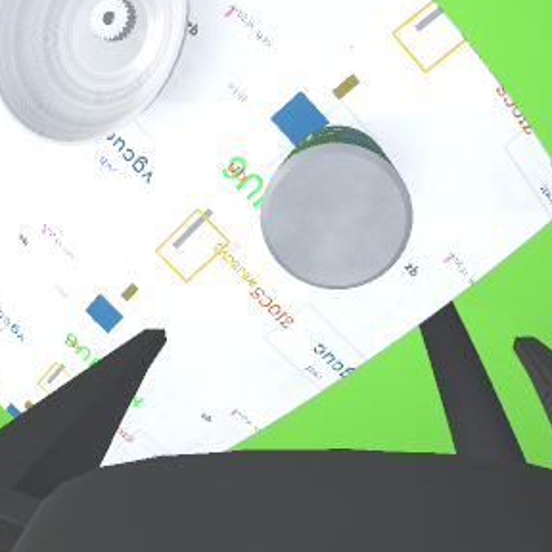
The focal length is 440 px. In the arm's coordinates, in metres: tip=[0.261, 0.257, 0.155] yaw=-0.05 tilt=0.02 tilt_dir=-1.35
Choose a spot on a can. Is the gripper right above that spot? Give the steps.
Can: at (336, 209)
Going straight down, the gripper lands at: (340, 231)
Error right in the picture ≈ -0.002 m
Error up in the picture ≈ 0.011 m
Picture right, in the arm's axes = (cos(yaw), sin(yaw)) = (cos(-0.05), sin(-0.05)) = (0.999, -0.050)
Picture up, in the arm's axes = (-sin(yaw), cos(yaw)) = (0.050, 0.999)
Move = error right × picture right + error up × picture up = -0.002 × (0.999, -0.050) + 0.011 × (0.050, 0.999) = (-0.001, 0.011) m
Target = tip + move = (0.261, 0.257) + (-0.001, 0.011) = (0.260, 0.268) m
Length of the move = √((-0.001)² + 0.011²) = 0.011 m
Lined up (within 0.02 m)? 0.011 < 0.02, so yes
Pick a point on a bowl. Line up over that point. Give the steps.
Bowl: at (58, 39)
Going straight down, the gripper lands at: (340, 231)
Error right in the picture ≈ -0.218 m
Error up in the picture ≈ 0.119 m
Picture right, in the arm's axes = (cos(yaw), sin(yaw)) = (cos(-0.05), sin(-0.05)) = (0.999, -0.050)
Picture up, in the arm's axes = (-sin(yaw), cos(yaw)) = (0.050, 0.999)
Move = error right × picture right + error up × picture up = -0.218 × (0.999, -0.050) + 0.119 × (0.050, 0.999) = (-0.212, 0.130) m
Target = tip + move = (0.261, 0.257) + (-0.212, 0.130) = (0.049, 0.387) m
Length of the move = √((-0.212)² + 0.130²) = 0.249 m
Lined up to begin with (within 0.02 m)? 0.249 ≥ 0.02, so no
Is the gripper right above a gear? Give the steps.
Gear: at (108, 14)
Going straight down, the gripper lands at: (340, 231)
Error right in the picture ≈ -0.168 m
Error up in the picture ≈ 0.131 m
Picture right, in the arm's axes = (cos(yaw), sin(yaw)) = (cos(-0.05), sin(-0.05)) = (0.999, -0.050)
Picture up, in the arm's axes = (-sin(yaw), cos(yaw)) = (0.050, 0.999)
Move = error right × picture right + error up × picture up = -0.168 × (0.999, -0.050) + 0.131 × (0.050, 0.999) = (-0.161, 0.139) m
Target = tip + move = (0.261, 0.257) + (-0.161, 0.139) = (0.100, 0.396) m
Length of the move = √((-0.161)² + 0.139²) = 0.213 m
Lined up (within 0.02 m)? 0.213 ≥ 0.02, so no
